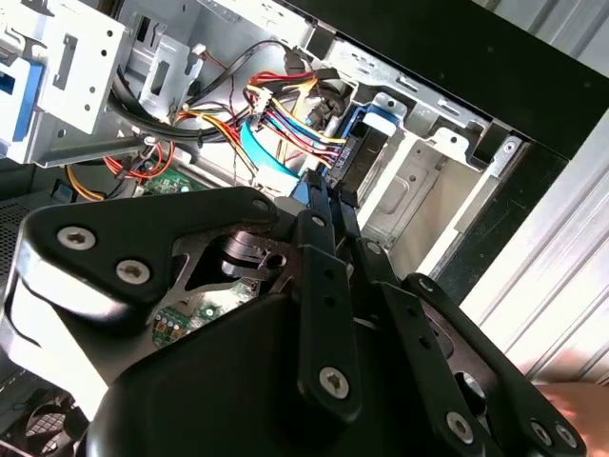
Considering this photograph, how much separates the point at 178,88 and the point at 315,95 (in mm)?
111

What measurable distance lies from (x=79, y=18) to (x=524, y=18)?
0.33 m

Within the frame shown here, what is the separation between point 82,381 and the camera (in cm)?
6.5

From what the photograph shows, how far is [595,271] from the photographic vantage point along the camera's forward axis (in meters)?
0.36

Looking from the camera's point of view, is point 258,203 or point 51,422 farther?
point 51,422

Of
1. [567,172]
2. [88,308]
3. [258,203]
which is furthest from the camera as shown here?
[567,172]

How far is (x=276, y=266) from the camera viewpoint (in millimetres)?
112

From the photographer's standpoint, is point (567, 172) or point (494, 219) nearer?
point (494, 219)

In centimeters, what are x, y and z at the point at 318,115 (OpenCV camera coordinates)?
(1.3, -9.6, 32.5)

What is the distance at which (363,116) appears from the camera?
19.6 centimetres

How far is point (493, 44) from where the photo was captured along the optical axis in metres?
0.16

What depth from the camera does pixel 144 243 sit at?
0.251 ft

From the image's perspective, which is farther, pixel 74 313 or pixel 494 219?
pixel 494 219

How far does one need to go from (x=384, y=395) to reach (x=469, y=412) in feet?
0.05

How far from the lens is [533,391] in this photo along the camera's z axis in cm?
9.2

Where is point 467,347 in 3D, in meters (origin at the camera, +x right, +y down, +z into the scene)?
(0.045, 0.033, 0.103)

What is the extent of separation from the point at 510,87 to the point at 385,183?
72 millimetres

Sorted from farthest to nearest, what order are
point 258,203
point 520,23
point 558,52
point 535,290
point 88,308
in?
point 535,290
point 520,23
point 558,52
point 258,203
point 88,308

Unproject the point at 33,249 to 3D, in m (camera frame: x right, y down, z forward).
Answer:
(-0.046, 0.004, 0.064)

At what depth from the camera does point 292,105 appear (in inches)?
11.11

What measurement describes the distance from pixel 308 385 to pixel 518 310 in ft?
1.28

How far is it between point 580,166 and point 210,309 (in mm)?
384

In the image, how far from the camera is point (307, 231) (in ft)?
0.38
